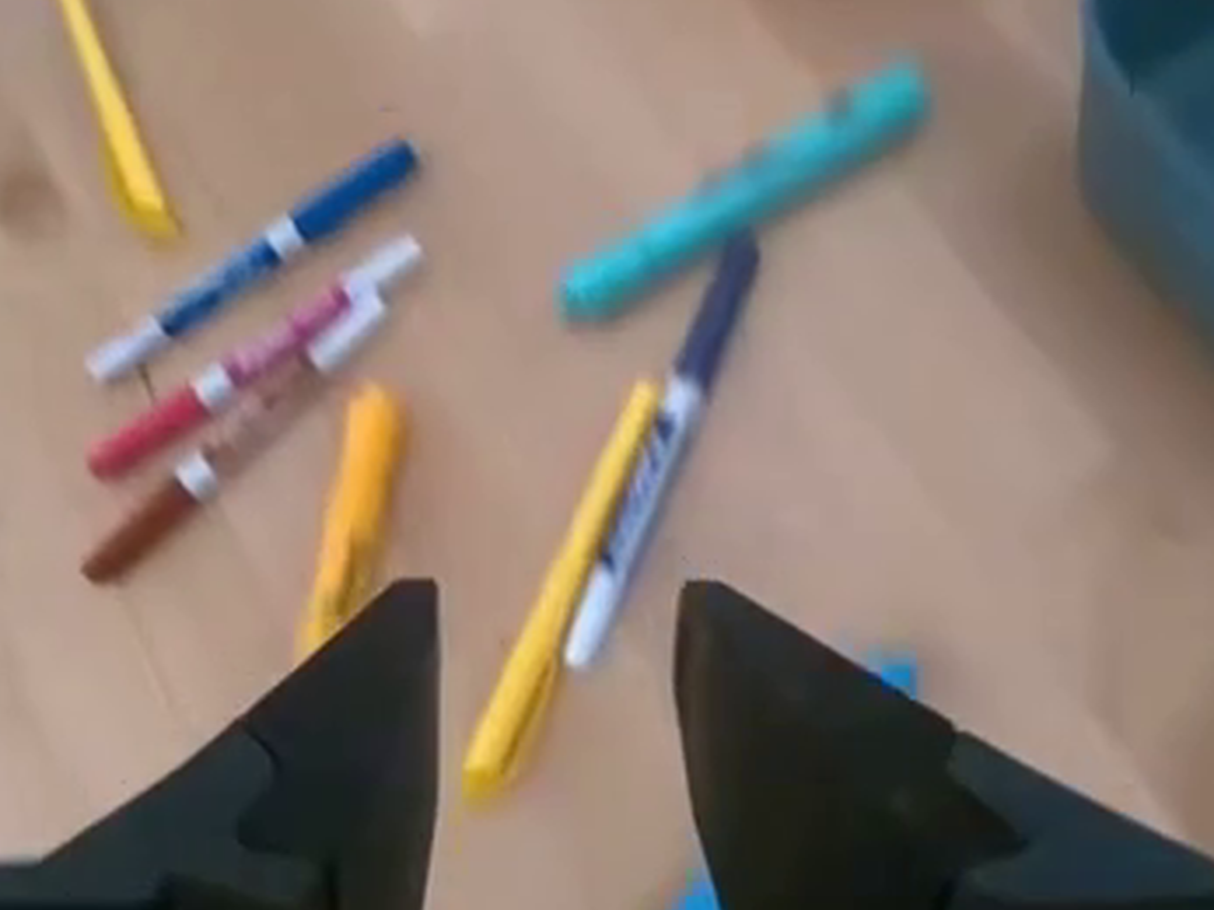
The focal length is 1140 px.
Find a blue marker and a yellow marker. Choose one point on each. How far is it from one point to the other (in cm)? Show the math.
Blue marker: pixel (316, 218), depth ~ 38.2 cm
Yellow marker: pixel (512, 719), depth ~ 32.9 cm
Gap in the image plane ~ 16.9 cm
Depth gap = 38.2 - 32.9 = 5.3 cm
Straight-line distance = sqrt(gap in the image plane**2 + depth gap**2) = sqrt(16.9**2 + 5.3**2) = 17.7 cm
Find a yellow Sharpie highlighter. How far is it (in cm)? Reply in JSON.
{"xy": [372, 411], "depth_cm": 35.6}
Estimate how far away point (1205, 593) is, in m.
0.29
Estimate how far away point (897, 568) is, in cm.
31.5
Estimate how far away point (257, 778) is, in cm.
6.6
